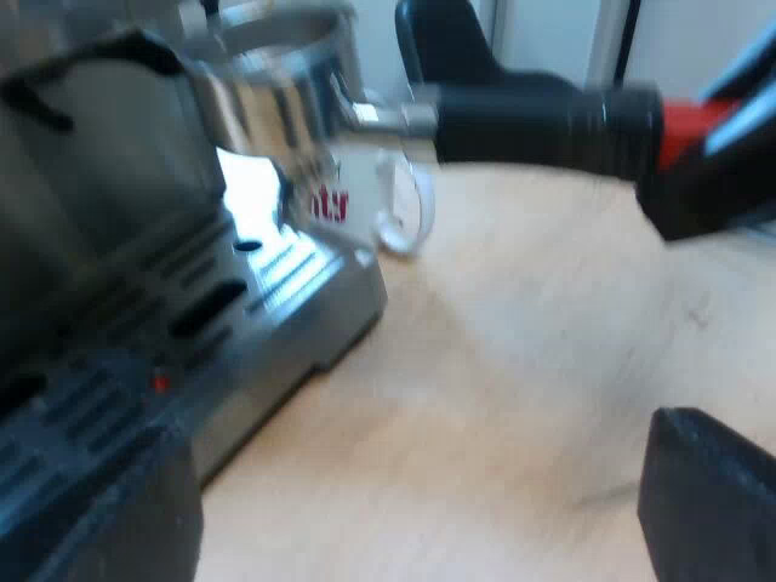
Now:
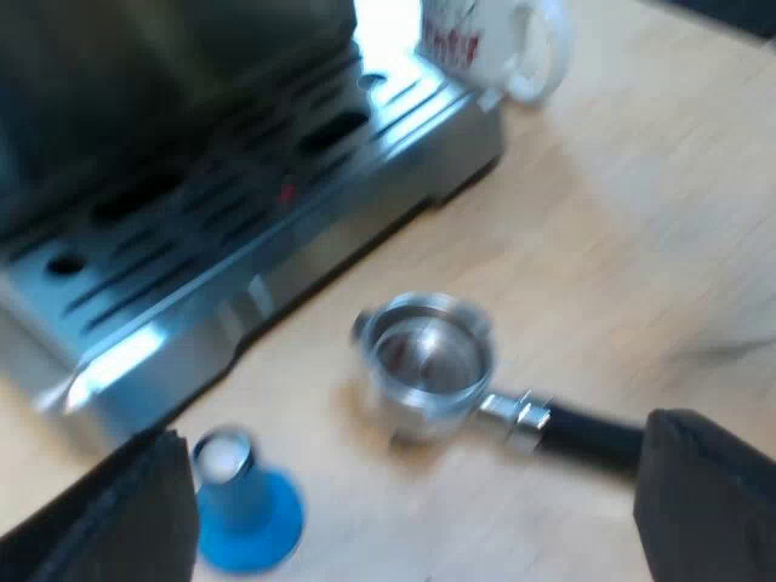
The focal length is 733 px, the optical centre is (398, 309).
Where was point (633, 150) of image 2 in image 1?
[506, 292]
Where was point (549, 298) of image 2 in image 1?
[448, 456]
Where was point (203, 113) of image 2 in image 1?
[63, 304]
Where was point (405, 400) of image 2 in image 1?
out of view
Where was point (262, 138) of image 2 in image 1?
[131, 326]
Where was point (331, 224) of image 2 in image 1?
[213, 414]
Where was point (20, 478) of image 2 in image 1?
out of view
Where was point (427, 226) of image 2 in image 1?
[315, 392]
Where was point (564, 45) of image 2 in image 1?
[428, 202]
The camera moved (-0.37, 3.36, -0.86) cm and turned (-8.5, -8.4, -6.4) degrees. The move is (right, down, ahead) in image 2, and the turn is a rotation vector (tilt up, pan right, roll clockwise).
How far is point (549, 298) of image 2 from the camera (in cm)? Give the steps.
Same point in image 1: (448, 456)
Lens distortion: small
Without the rotation = (448, 456) rotated by (8.5, 8.4, 6.4) degrees = (545, 358)
Shift in y = 358 - 298 = 60 px
Pixels from centre = 358 - 309 = 49 px
Depth = (focal length × move down - pixels from centre × move ahead) / shift = (733 × 3.36 - 49 × (-0.86)) / 60 = (2462.88 - (-42.14)) / 60 = 2505.02 / 60 = 41.8 cm
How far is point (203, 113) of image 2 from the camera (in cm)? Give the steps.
Same point in image 1: (63, 304)
Lens distortion: small
Without the rotation = (63, 304) rotated by (8.5, 8.4, 6.4) degrees = (190, 167)
Shift in y = 167 - 113 = 54 px
Pixels from centre = 167 - 309 = -142 px
Depth = (focal length × move down - pixels from centre × move ahead) / shift = (733 × 3.36 - (-142) × (-0.86)) / 54 = (2462.88 - 122.12) / 54 = 2340.76 / 54 = 43.3 cm
